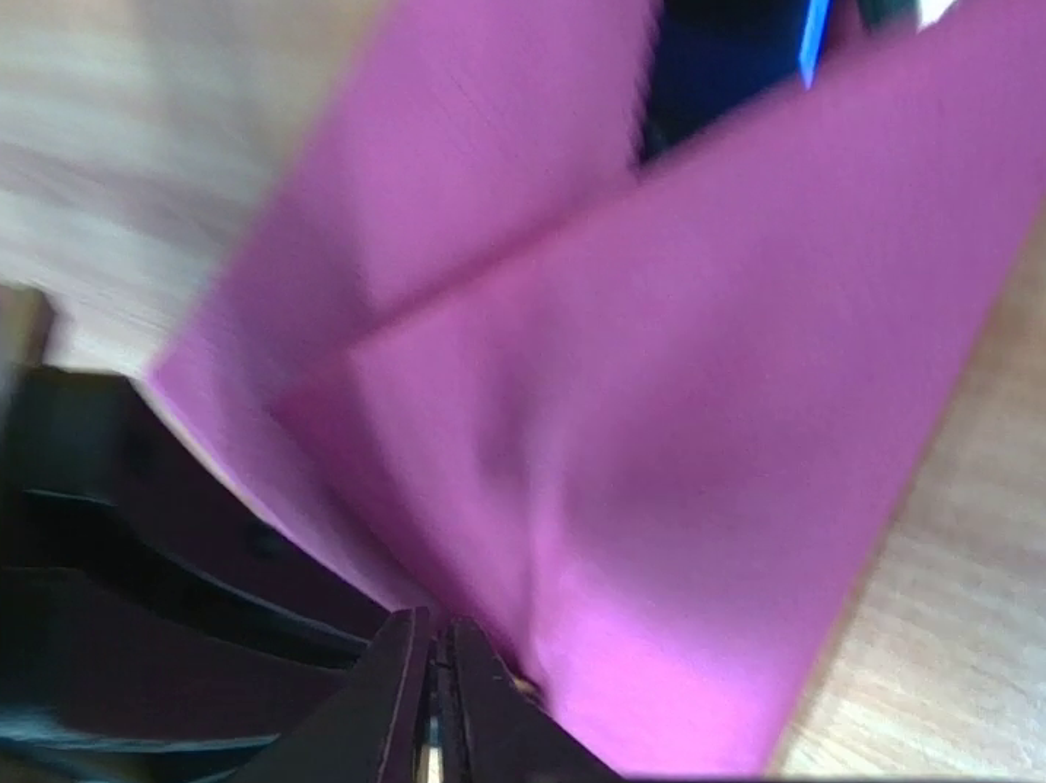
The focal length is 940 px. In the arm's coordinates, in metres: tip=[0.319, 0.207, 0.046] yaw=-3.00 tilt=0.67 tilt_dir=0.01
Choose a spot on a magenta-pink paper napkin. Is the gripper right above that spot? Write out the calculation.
Magenta-pink paper napkin: at (603, 398)
Where the gripper would land: (546, 511)
Error right in the image: about 0.008 m
Error up in the image: about 0.028 m
Image right, in the arm's axes = (cos(yaw), sin(yaw)) = (cos(-3.00), sin(-3.00)) = (-0.990, -0.141)
Image up, in the arm's axes = (-sin(yaw), cos(yaw)) = (0.141, -0.990)
Move = error right * image right + error up * image up = 0.008 * (-0.990, -0.141) + 0.028 * (0.141, -0.990) = (-0.004, -0.029) m
Goal = tip + move = (0.319, 0.207) + (-0.004, -0.029) = (0.315, 0.178) m
Length of the move = sqrt((-0.004)^2 + (-0.029)^2) = 0.029 m
Lined up (within 0.02 m)? 0.029 >= 0.02, so no
